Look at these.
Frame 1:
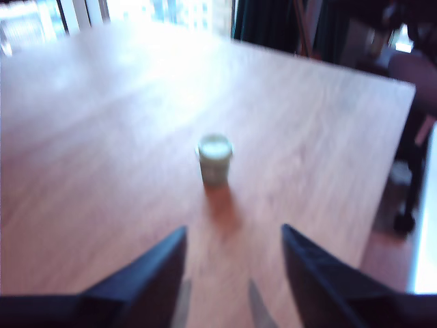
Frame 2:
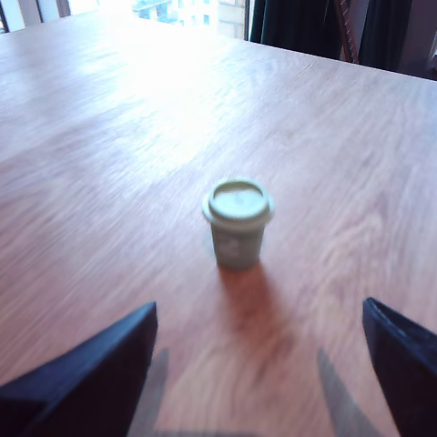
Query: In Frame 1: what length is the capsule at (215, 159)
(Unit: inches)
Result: about 2.1 inches
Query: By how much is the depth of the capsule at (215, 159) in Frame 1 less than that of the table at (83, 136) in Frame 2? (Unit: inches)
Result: 2.1 inches
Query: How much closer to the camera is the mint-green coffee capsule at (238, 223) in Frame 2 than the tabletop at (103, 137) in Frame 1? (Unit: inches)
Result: 7.2 inches
